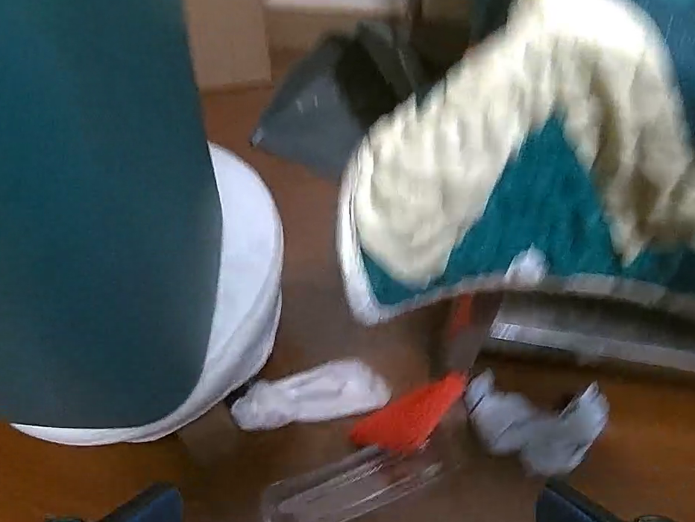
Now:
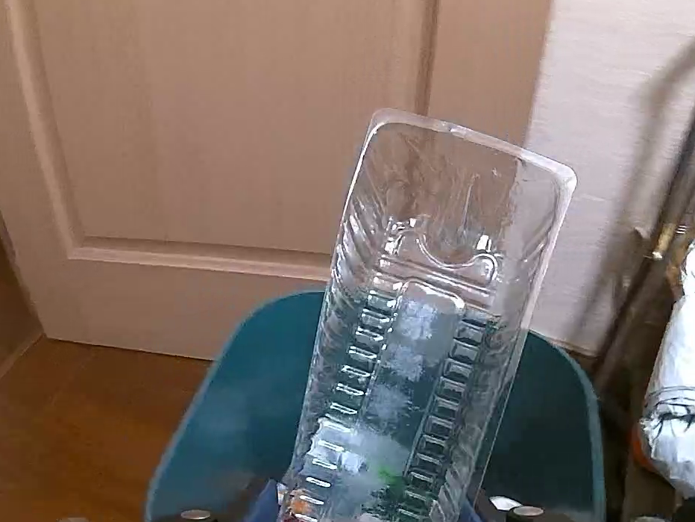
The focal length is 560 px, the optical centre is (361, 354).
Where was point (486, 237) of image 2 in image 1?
out of view
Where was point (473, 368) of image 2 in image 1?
moved
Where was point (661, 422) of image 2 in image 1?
moved
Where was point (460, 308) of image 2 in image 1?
out of view
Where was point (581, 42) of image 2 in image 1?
out of view
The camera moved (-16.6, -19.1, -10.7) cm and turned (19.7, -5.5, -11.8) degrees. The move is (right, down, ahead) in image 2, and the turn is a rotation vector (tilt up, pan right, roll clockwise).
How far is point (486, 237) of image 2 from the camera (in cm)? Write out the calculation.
Match in image 1: out of view, so can't triangulate
Depth by eye ≈ 12.7 cm
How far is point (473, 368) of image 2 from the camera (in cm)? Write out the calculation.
Match in image 1: it moved, so can't triangulate
Depth by eye ≈ 12.8 cm
